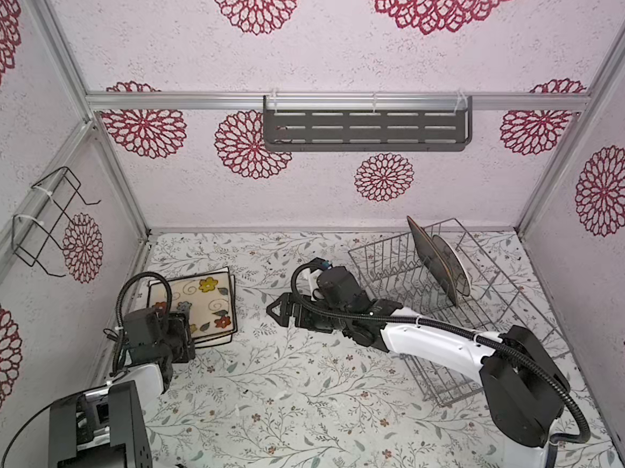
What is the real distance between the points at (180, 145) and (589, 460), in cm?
119.1
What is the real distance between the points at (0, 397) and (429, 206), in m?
1.124
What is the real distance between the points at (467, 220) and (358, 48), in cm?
64.5
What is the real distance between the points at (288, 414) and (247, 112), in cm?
72.3
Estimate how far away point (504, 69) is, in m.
0.904
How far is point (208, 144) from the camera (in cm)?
105.0
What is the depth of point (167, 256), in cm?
117.4
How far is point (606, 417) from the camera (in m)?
0.928
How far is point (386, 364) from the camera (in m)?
0.963
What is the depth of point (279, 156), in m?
1.083
